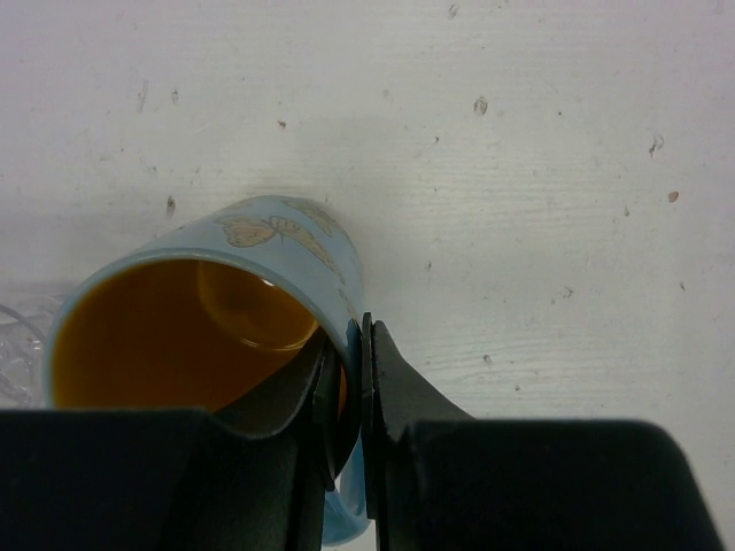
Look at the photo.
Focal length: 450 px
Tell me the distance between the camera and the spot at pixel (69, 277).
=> approximately 231 millimetres
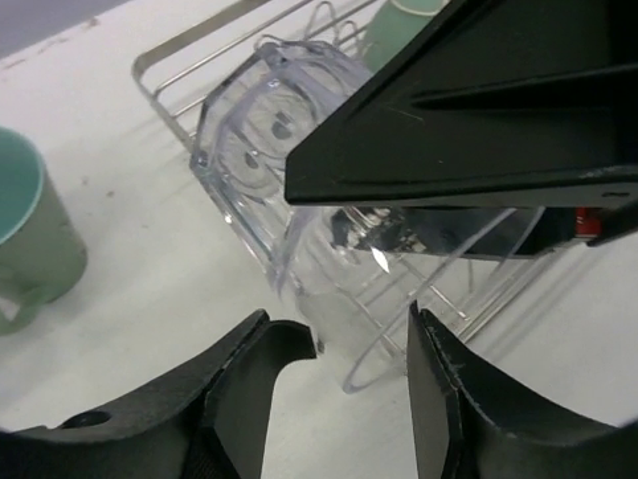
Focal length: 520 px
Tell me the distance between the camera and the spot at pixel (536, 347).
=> approximately 391 millimetres
